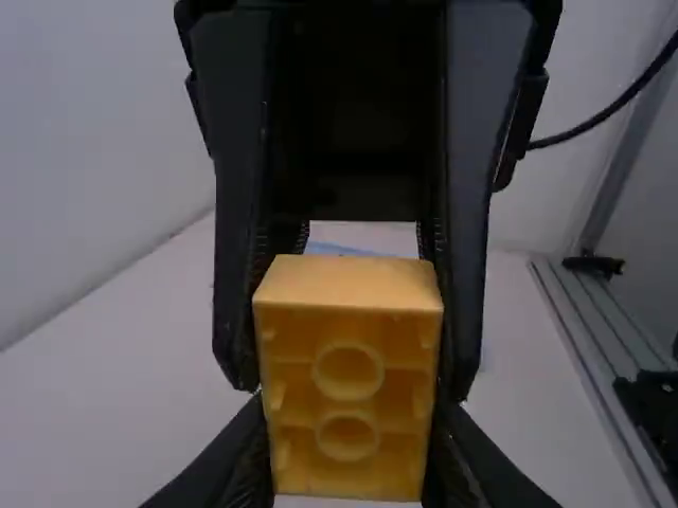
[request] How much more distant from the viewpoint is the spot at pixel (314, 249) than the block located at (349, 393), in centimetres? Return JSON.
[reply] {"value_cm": 71.5}
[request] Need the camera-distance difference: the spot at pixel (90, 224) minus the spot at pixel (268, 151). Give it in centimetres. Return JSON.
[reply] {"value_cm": 47.7}
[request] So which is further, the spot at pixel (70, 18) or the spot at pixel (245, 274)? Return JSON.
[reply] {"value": "spot at pixel (70, 18)"}
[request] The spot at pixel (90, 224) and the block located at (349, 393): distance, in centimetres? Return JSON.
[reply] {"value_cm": 60.7}
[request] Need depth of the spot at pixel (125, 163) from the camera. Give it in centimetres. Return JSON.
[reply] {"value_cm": 60.7}
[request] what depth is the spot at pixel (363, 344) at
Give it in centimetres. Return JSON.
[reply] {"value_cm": 7.1}
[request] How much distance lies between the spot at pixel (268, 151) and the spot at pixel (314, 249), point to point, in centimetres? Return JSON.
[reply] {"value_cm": 70.4}
